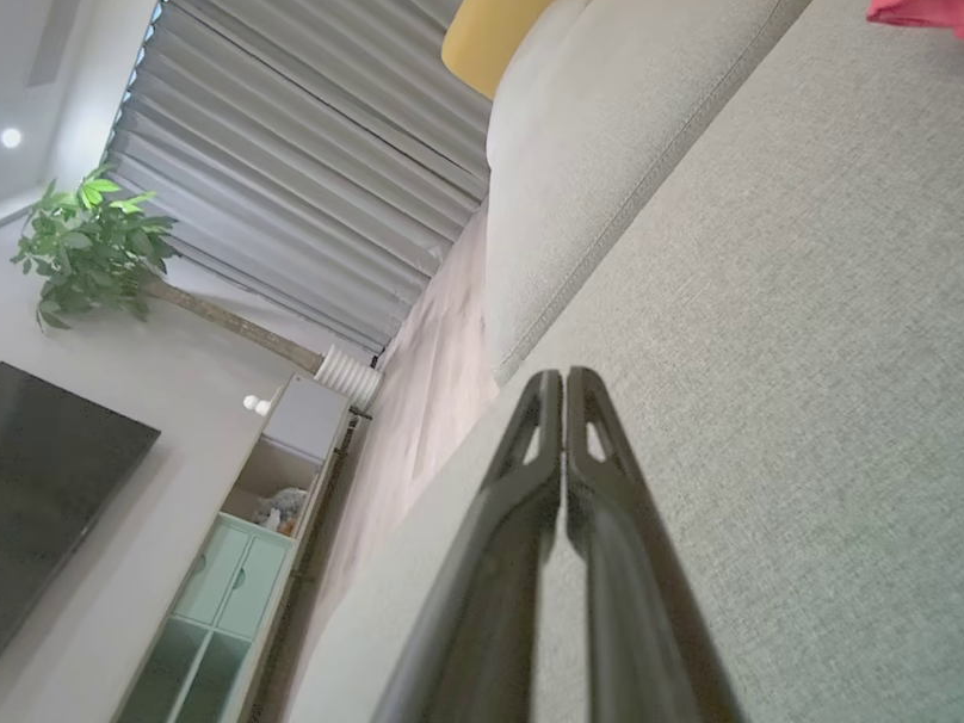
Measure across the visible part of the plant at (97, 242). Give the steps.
True span ≈ 82.0 cm
Opposite edges: (56, 329), (123, 189)
Span in pixels = √((123 - 56)² + (329 - 189)²) = 155 px
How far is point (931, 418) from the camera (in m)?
0.166
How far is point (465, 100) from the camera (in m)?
3.532
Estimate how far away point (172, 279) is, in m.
3.577
